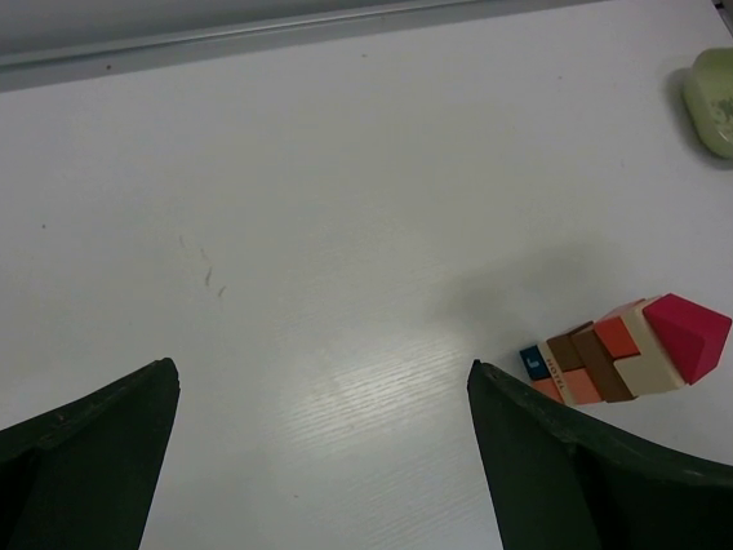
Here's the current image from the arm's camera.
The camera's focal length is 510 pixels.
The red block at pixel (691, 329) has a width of 0.038 m.
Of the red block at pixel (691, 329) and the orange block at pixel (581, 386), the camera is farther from the orange block.
